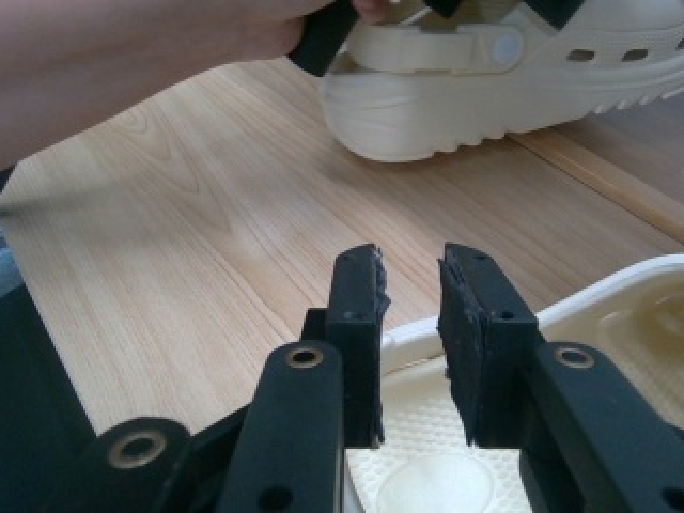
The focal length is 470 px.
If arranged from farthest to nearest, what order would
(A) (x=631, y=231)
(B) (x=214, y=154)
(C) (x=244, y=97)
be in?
(C) (x=244, y=97) → (B) (x=214, y=154) → (A) (x=631, y=231)

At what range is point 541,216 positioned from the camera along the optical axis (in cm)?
27.4

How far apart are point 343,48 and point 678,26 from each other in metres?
0.199

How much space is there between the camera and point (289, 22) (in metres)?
0.223

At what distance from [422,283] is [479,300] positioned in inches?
6.49

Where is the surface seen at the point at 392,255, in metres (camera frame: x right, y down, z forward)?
(0.028, -0.001, 0.257)

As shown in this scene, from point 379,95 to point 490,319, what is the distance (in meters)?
0.205

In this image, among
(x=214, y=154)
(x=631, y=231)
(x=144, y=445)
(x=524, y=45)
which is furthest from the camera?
(x=214, y=154)

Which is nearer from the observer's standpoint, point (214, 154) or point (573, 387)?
point (573, 387)

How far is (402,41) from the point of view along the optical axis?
231mm

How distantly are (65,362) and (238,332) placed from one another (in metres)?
0.079

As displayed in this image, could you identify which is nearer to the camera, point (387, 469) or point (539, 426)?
point (539, 426)

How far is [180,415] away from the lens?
0.204 metres

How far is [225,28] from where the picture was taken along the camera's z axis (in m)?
0.210

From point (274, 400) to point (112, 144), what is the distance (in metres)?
0.313

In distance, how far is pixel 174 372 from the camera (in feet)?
0.709

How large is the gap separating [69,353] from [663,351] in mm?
278

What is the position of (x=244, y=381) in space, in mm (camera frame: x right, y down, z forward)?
(-43, 56, 212)

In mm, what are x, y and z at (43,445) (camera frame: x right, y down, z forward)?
(-157, 100, 254)

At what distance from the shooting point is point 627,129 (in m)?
0.325

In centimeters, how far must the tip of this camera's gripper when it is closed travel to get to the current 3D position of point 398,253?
14.7

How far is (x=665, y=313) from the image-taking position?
210 millimetres

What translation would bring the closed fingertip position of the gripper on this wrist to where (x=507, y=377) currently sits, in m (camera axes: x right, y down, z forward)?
(0.012, 0.014, -0.036)

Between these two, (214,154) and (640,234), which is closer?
(640,234)

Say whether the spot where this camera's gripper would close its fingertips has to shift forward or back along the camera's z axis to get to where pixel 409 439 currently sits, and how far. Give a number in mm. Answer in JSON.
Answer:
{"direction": "forward", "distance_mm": 82}

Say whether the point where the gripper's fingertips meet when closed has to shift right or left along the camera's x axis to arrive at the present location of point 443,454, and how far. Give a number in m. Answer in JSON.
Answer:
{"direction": "right", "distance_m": 0.026}

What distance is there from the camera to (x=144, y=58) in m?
0.204
